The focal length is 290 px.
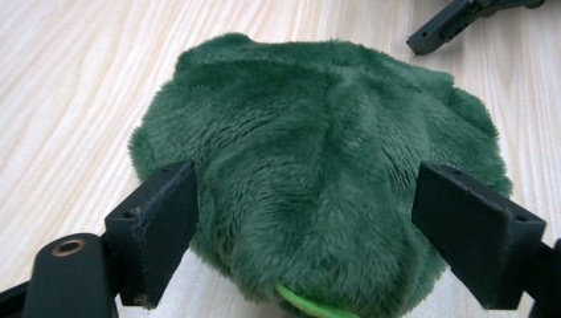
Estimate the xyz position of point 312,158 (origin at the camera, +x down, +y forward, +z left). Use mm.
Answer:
(0, 106, -12)

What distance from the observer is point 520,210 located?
63 millimetres

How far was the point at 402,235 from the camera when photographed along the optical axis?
9.1 centimetres

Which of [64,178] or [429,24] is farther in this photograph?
[429,24]

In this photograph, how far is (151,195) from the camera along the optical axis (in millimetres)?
70

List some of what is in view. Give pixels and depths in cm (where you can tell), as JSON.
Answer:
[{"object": "plush toy", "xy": [318, 164], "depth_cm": 10.5}, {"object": "thin bright green strip", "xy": [311, 309]}]

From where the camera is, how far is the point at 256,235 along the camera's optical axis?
0.098m

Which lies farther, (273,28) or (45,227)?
(273,28)

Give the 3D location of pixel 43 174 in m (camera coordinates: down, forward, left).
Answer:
(0.009, 0.170, 0.142)

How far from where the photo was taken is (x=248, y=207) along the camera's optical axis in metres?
0.102

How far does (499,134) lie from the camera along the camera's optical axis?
0.181 metres

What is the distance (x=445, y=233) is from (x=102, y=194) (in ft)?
0.560

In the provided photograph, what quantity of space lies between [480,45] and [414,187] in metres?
0.189

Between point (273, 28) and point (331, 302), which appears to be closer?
point (331, 302)

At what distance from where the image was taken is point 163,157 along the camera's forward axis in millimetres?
101

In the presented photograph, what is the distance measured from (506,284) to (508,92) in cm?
18.7

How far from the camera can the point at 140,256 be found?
0.063 meters

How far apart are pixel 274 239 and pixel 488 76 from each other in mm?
204
